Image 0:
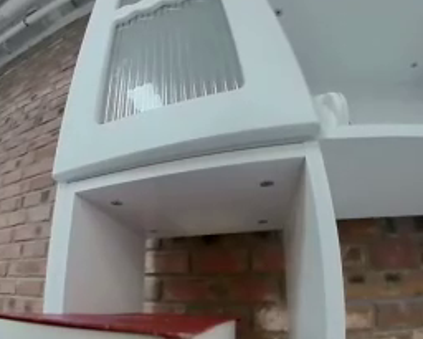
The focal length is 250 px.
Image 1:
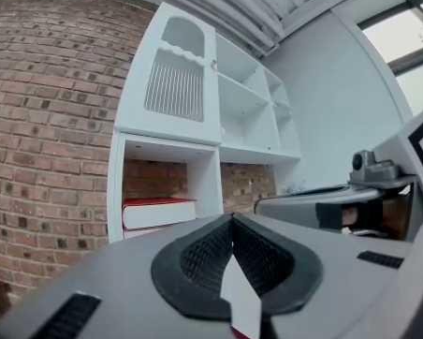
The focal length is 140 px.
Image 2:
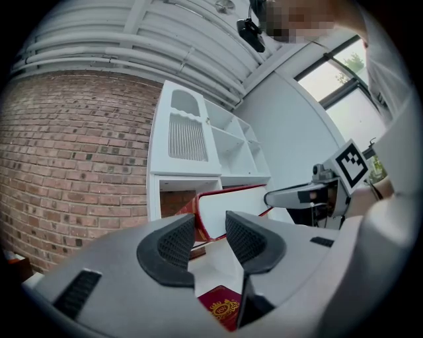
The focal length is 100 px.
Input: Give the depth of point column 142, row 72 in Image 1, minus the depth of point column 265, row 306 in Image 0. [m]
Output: -0.11 m
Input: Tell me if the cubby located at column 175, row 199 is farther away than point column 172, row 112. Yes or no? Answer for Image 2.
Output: Yes
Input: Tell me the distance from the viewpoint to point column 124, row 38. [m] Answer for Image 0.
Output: 0.38 m
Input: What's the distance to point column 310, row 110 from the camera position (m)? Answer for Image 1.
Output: 0.80 m
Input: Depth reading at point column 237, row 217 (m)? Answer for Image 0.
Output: 0.37 m
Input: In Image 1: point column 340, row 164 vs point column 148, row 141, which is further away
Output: Point column 340, row 164
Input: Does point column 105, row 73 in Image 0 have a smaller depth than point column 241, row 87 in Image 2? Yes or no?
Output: Yes
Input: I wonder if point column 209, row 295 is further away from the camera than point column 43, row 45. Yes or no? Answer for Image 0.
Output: No
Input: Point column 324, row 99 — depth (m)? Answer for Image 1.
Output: 0.72 m
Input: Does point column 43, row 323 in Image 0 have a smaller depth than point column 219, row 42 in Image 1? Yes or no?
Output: Yes
